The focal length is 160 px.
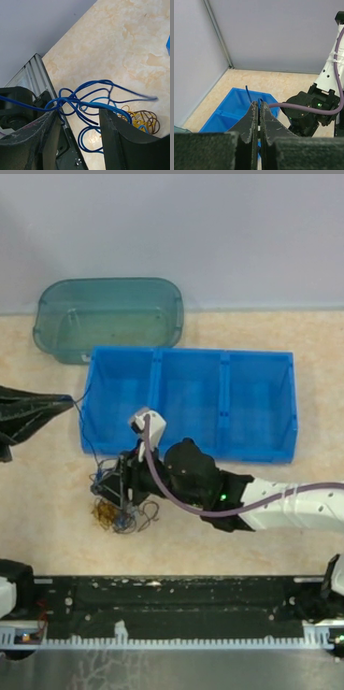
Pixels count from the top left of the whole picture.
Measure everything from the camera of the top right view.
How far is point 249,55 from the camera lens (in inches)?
42.02

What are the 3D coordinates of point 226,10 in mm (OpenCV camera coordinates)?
(-189, -429, 905)

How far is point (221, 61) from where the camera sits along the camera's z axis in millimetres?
1106

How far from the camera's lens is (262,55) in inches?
40.34

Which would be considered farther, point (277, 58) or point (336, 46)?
point (277, 58)

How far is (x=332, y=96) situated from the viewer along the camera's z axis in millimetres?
364

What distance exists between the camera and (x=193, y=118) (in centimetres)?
83.9

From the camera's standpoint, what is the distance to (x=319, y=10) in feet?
2.388

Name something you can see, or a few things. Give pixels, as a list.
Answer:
- blue cable [247,92]

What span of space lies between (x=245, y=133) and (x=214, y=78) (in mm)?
1014

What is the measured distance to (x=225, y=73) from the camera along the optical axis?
43.24 inches

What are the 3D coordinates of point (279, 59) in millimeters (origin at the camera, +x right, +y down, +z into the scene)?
(129, -159, 1002)

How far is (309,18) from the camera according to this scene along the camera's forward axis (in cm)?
76.9

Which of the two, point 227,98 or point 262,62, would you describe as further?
point 262,62

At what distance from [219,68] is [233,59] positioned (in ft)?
0.409

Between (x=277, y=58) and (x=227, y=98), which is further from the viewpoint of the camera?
(x=277, y=58)

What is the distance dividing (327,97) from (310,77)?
52.9 centimetres

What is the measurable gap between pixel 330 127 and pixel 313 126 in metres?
0.335
